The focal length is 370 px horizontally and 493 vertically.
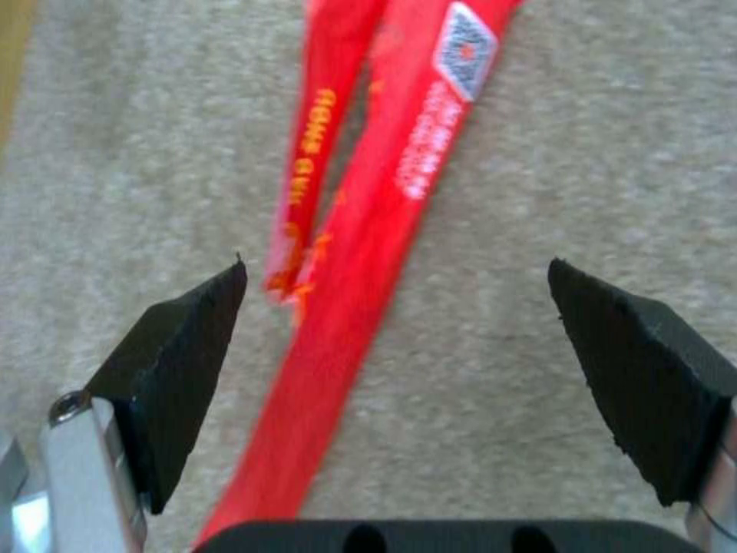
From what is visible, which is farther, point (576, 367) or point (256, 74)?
point (256, 74)

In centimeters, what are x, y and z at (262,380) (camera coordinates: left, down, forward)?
(5.2, 4.0, 18.6)

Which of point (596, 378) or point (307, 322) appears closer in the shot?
point (596, 378)

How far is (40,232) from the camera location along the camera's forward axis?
265 mm

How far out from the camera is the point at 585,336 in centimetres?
10.4

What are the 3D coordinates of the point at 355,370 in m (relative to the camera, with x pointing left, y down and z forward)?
(0.005, 0.030, 0.156)

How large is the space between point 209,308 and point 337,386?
65mm

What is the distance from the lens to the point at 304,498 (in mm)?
170

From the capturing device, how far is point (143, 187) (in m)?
0.229

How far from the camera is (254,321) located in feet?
0.625

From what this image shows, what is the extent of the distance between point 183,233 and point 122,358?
0.146 metres

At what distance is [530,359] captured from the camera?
141mm

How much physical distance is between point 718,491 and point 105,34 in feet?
1.125

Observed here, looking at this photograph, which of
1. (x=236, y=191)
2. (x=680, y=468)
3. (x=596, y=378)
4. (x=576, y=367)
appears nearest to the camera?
(x=680, y=468)

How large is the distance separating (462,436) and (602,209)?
8.3cm

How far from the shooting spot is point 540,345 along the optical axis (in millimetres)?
140

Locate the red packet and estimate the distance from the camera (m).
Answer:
(361, 307), 0.145 m

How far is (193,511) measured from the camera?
197mm
